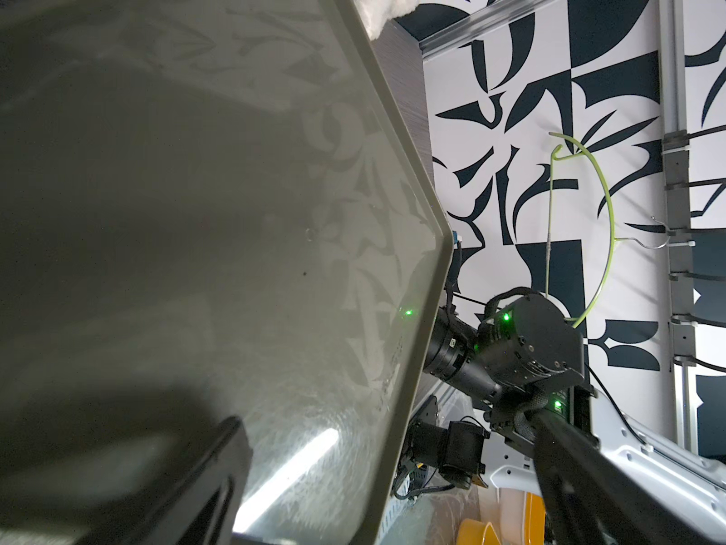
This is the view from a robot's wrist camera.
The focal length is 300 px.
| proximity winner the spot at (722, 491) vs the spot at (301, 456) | the spot at (301, 456) |
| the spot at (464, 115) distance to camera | 714 millimetres |
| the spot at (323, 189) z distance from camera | 131 millimetres |
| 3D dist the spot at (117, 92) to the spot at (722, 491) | 532 millimetres |
